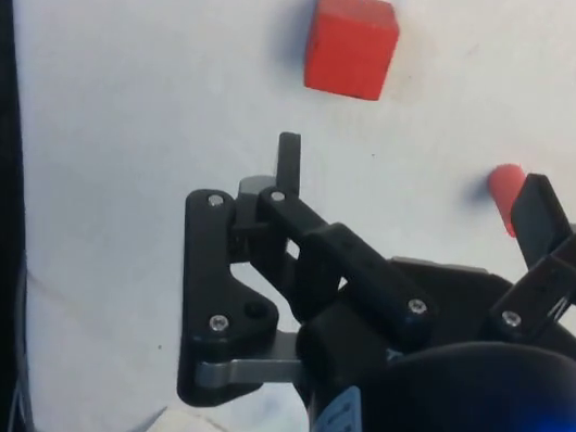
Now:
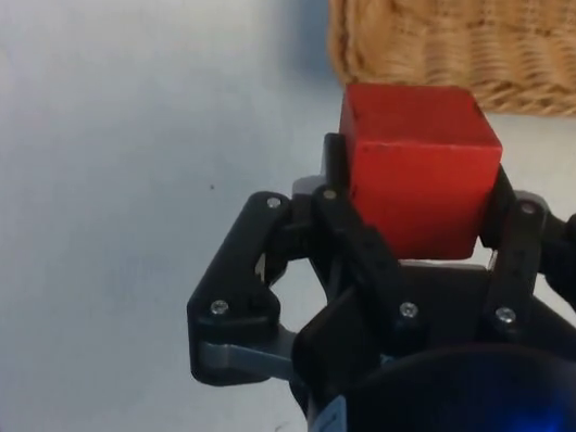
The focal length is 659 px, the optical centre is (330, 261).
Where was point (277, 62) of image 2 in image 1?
out of view
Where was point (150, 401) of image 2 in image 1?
[192, 151]
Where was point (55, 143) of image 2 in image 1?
out of view
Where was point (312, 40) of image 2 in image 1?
out of view
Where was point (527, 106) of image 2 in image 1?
out of view
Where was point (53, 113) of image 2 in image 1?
out of view
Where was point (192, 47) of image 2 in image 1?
out of view
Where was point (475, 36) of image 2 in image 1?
out of view
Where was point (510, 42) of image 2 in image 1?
out of view
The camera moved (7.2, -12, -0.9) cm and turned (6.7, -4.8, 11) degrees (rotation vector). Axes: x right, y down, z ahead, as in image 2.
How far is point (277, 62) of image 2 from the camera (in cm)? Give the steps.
In image 1: out of view, so can't triangulate
Depth ≈ 39.3 cm
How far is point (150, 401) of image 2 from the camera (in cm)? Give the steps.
In image 1: (192, 151)
Lens distortion: small
With the camera's turn undone = (192, 151) rotated by (-6.7, 4.8, -11) degrees = (239, 252)
Parallax in y = 252 - 401 = -149 px
Pixels from centre = 252 - 261 = -9 px
Depth = (focal length * move down - pixels from centre * move ahead) / parallax = (659 * (-12) - (-9) * (-0.9)) / (-149) = (-7908 - 8.1) / (-149) = -7916.1 / (-149) = 53.1 cm
